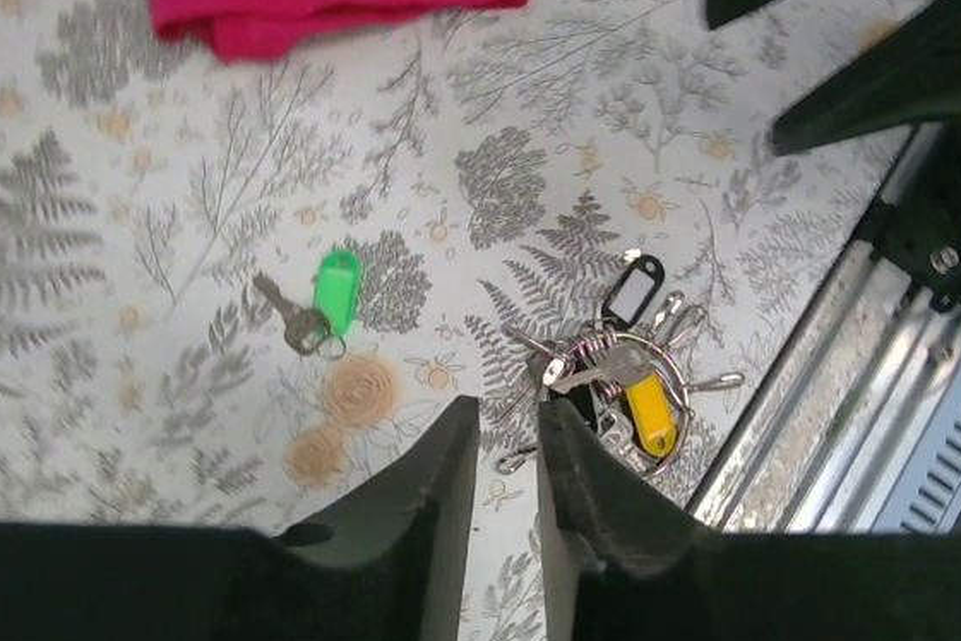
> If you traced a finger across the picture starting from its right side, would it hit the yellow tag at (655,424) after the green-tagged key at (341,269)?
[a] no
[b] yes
a
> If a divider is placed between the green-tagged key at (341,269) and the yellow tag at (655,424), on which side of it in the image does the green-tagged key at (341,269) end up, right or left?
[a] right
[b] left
b
